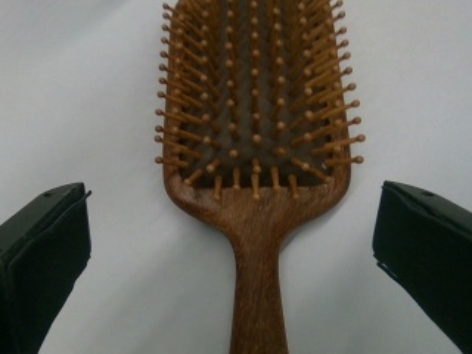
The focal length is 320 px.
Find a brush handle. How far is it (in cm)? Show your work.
Location: (257, 334)
Endpoints: (235, 297), (280, 297)
Size in the image = 280 - 235 = 45 px
Actual size ~ 1.8 cm
Distance = focal length * actual size / size in the image = 320 * 1.8 / 45 = 12.8 cm
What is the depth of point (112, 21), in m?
0.194
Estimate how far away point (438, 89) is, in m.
0.155
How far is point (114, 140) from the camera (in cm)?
17.0
